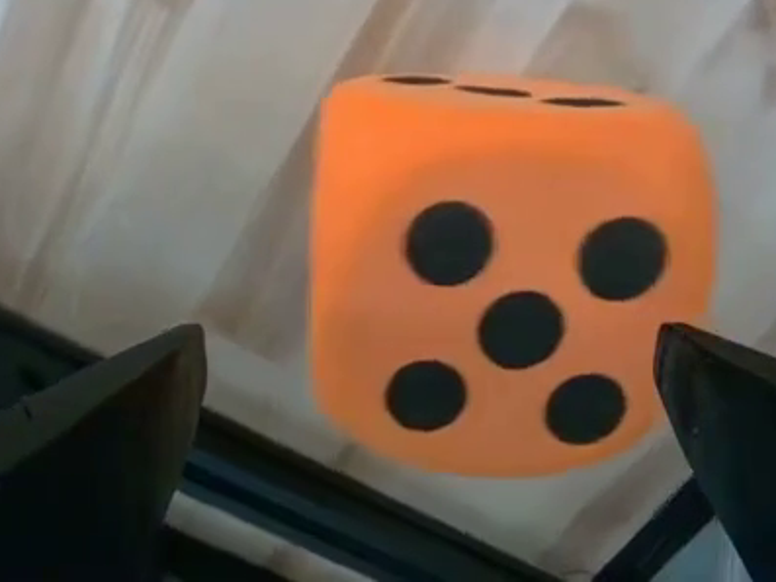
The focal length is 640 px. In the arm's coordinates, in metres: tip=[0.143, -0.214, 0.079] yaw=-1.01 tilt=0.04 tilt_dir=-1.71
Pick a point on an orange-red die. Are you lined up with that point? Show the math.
Orange-red die: pixel (513, 207)
Spot straight below the gripper: (429, 316)
Error right in the picture ≈ 0.014 m
Error up in the picture ≈ 0.021 m
Picture right, in the arm's axes = (cos(yaw), sin(yaw)) = (cos(-1.01), sin(-1.01)) = (0.532, -0.847)
Picture up, in the arm's axes = (-sin(yaw), cos(yaw)) = (0.847, 0.532)
Move = error right · picture right + error up · picture up = 0.014 · (0.532, -0.847) + 0.021 · (0.847, 0.532) = (0.025, -0.001) m
Target = tip + move = (0.143, -0.214) + (0.025, -0.001) = (0.168, -0.215) m
Distance to move = √(0.025² + (-0.001)²) = 0.025 m
Lined up (within 0.02 m)? 0.025 ≥ 0.02, so no
